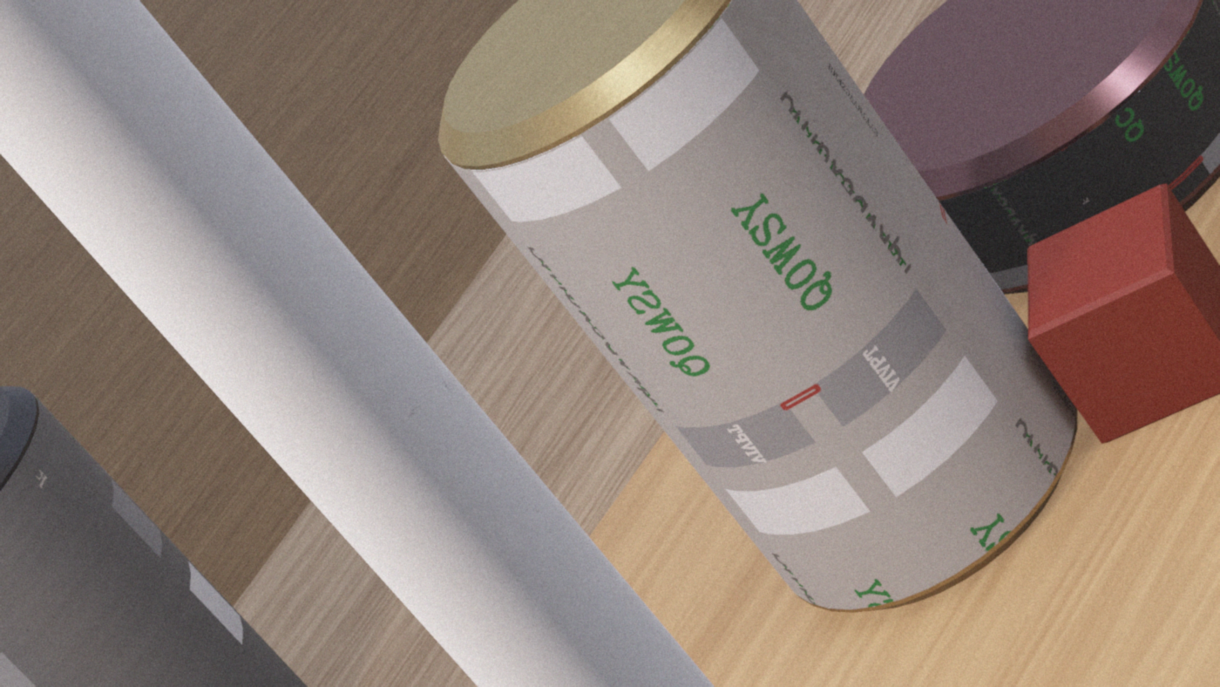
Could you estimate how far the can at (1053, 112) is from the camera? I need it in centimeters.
approx. 53.8 cm
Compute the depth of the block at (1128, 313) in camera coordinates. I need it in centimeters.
approx. 48.9 cm
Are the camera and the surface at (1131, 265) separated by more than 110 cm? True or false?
false
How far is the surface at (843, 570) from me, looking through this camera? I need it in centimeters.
approx. 50.0 cm
